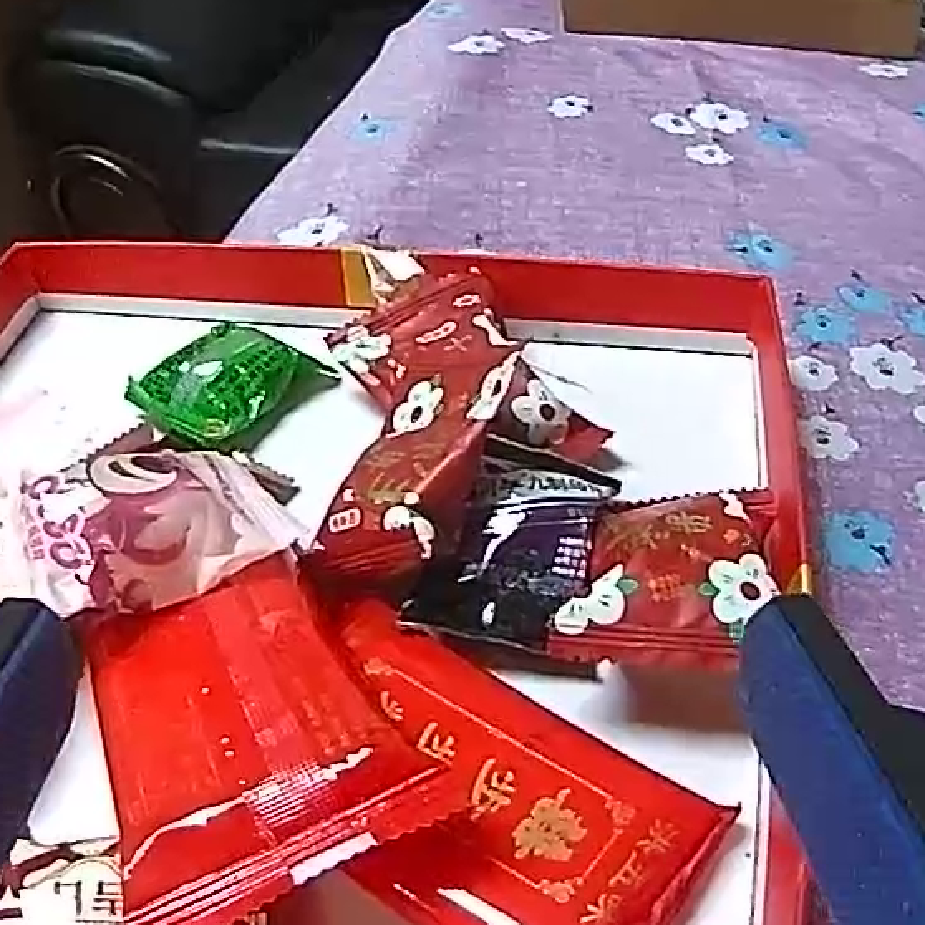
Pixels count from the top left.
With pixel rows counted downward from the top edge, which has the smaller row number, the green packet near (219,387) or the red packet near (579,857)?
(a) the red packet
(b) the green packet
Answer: b
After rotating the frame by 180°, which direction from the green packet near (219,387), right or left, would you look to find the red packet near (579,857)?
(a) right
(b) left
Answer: b
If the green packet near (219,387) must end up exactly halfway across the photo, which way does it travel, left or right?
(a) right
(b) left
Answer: a
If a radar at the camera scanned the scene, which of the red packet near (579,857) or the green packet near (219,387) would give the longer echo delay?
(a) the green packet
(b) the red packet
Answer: a
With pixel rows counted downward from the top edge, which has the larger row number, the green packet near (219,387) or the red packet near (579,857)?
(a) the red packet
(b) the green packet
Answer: a
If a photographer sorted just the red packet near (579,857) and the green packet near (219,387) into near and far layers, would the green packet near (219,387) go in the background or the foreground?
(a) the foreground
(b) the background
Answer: b
